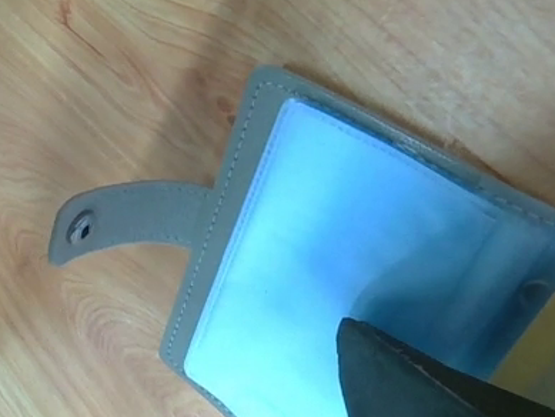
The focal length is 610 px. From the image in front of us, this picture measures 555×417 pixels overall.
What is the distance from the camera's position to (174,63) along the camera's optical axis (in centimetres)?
17.8

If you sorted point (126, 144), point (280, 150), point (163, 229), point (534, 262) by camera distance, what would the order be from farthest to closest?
point (126, 144) → point (163, 229) → point (280, 150) → point (534, 262)

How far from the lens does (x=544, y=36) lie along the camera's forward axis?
129 mm

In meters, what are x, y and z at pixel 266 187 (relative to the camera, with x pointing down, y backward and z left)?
(-0.005, -0.156, 0.003)

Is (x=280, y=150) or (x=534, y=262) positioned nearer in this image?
(x=534, y=262)

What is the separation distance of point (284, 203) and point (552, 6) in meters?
0.066

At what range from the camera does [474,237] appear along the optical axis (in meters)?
0.131

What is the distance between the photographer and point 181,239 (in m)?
0.178

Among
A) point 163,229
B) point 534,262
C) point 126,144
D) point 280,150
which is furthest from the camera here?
point 126,144

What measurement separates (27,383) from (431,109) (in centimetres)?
21.1

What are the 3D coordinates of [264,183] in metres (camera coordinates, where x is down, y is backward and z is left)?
(-0.006, -0.156, 0.004)

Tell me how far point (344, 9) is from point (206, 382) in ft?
0.359

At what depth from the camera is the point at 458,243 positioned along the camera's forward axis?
133mm

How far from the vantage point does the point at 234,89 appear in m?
0.169

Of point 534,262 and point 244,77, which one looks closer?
point 534,262

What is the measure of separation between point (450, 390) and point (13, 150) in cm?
19.2

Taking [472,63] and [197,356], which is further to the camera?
[197,356]

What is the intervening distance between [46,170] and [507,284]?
0.534 ft

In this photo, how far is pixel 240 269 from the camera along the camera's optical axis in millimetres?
166

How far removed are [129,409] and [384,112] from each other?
14.6 centimetres

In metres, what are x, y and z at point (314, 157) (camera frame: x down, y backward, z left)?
(-0.011, -0.147, -0.008)

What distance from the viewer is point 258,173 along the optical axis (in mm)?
156

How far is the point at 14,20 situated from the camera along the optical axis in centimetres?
21.3
